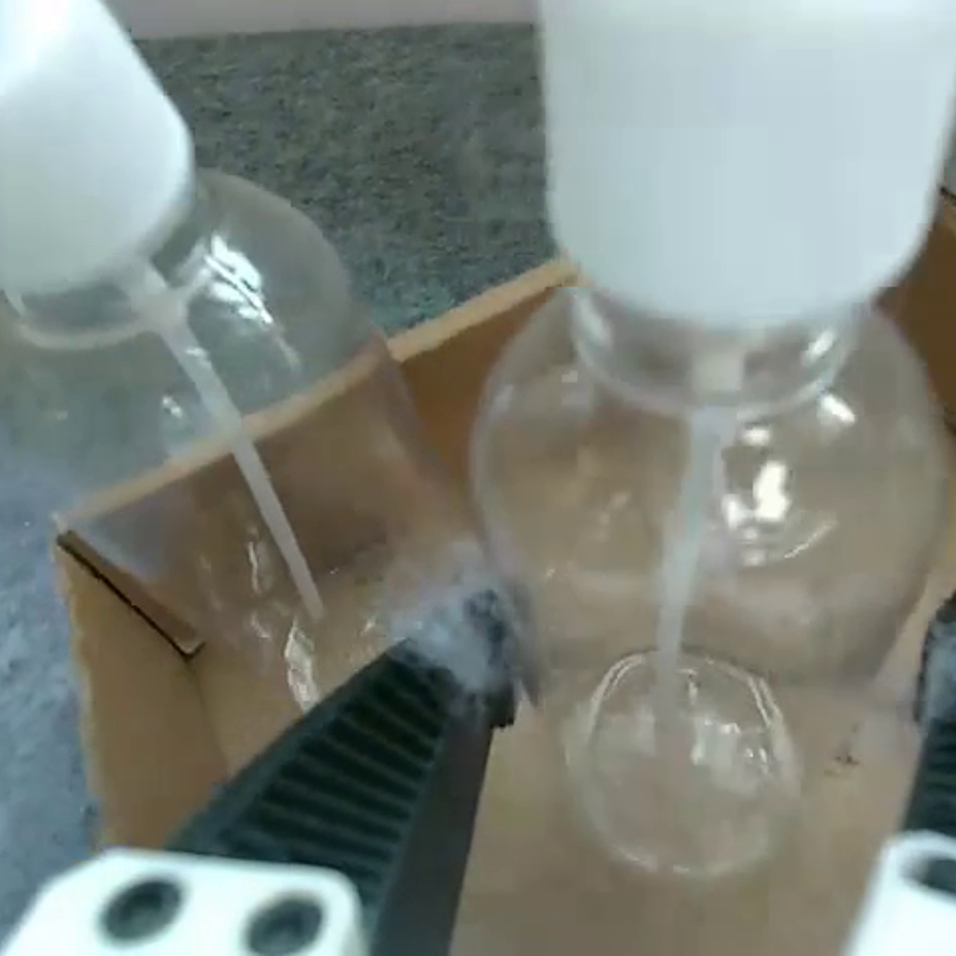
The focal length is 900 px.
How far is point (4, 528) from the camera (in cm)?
19.7
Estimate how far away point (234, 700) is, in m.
0.17
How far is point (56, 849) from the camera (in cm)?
15.5
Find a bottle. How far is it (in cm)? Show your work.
Position in the image: (122, 309)
Edge pixels: (16, 440), (347, 274)
Span in the image = √((347 − 16)² + (440 − 274)²) = 370 px
Real span ≈ 3.7 cm
Distance from the camera = focal length × real span / span in the image = 900 × 3.7 / 370 = 9.0 cm
